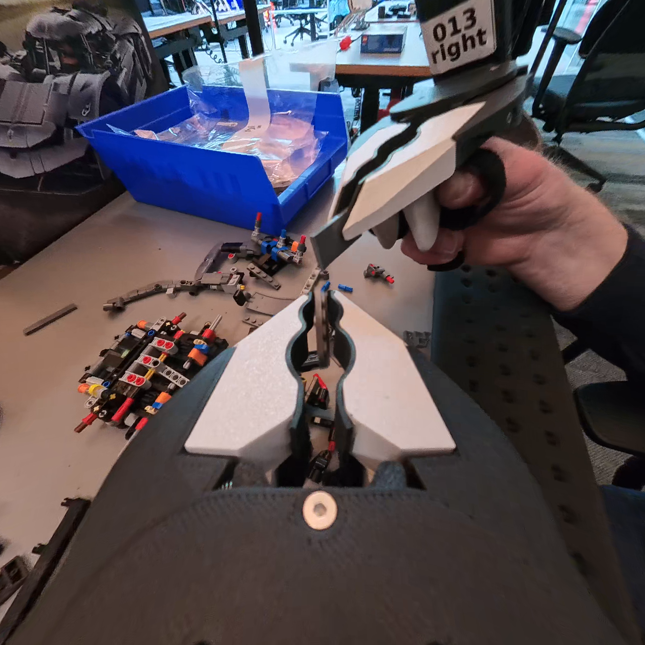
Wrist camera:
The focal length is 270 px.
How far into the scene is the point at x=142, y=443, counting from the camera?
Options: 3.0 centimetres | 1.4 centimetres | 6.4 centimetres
6.4 centimetres
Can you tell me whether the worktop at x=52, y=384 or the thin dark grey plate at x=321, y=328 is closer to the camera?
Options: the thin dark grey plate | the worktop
the thin dark grey plate
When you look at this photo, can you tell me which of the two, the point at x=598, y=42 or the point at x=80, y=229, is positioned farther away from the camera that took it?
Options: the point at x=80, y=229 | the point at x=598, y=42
the point at x=598, y=42
